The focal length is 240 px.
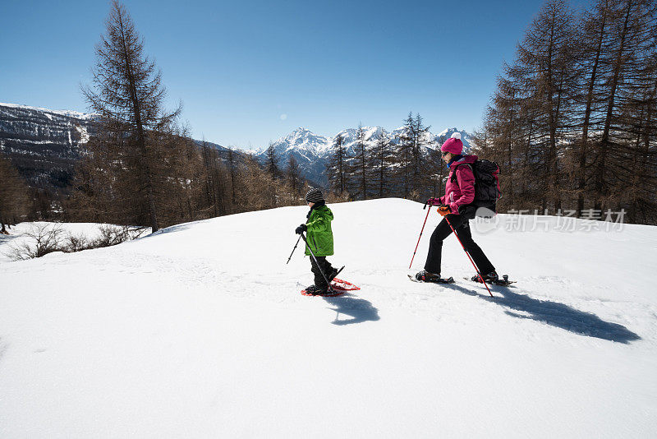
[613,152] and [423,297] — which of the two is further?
[613,152]

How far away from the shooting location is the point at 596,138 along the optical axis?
12.9m

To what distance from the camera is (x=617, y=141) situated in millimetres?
13164

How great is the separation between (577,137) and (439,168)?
592 inches

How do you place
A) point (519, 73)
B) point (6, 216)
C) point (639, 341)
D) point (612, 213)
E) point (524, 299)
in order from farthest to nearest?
point (6, 216)
point (519, 73)
point (612, 213)
point (524, 299)
point (639, 341)

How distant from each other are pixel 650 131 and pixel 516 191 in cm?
603

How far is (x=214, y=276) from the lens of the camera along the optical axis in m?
4.45

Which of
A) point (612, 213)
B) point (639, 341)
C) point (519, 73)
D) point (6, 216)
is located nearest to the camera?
point (639, 341)

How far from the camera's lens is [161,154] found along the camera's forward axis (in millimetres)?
13805

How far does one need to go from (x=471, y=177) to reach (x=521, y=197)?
15598mm

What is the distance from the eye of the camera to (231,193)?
131 feet

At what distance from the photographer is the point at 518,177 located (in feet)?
49.0

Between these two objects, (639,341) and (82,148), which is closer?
(639,341)

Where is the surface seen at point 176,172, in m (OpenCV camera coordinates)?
(-10.17, -3.15, 15.74)

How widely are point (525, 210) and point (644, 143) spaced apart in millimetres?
7214

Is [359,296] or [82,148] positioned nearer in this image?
[359,296]

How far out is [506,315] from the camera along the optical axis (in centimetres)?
291

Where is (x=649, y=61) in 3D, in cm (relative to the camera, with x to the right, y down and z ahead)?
(1593, -786, 1172)

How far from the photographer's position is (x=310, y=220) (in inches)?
147

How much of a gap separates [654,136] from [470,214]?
17.8 metres

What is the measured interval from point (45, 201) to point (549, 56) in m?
98.3

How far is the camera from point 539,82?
13.4 metres

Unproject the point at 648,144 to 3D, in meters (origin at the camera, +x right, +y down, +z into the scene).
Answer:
(17.43, -4.09, 12.85)
